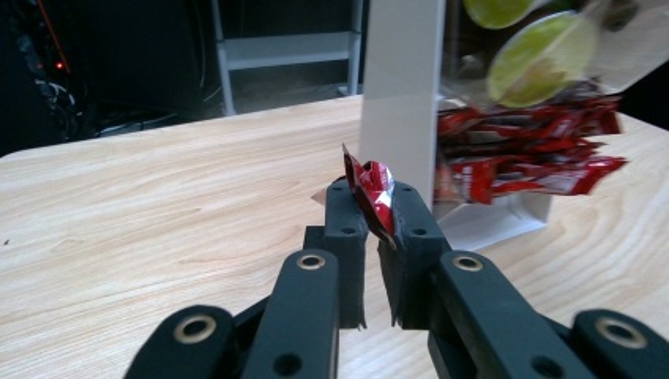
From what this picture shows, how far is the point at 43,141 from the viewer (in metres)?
1.143

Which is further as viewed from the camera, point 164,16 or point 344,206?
point 164,16

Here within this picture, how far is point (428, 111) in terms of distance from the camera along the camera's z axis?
0.726ft

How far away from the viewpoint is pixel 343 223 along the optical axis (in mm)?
85

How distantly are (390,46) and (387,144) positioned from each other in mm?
74

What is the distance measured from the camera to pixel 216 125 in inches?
17.14

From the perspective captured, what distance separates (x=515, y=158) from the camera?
21.7cm

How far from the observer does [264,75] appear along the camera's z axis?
80.05 inches

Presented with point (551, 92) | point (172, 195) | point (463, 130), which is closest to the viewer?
point (551, 92)

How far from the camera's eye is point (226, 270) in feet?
0.846

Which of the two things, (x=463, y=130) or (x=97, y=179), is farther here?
(x=97, y=179)

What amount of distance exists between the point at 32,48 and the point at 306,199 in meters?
1.488

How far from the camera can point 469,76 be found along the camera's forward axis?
0.641ft

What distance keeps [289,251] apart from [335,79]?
204.0 centimetres

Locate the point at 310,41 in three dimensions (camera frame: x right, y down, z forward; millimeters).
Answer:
(-124, -795, 1843)

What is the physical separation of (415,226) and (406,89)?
17.9cm

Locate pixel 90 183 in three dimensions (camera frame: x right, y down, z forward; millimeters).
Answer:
(-236, -5, 331)
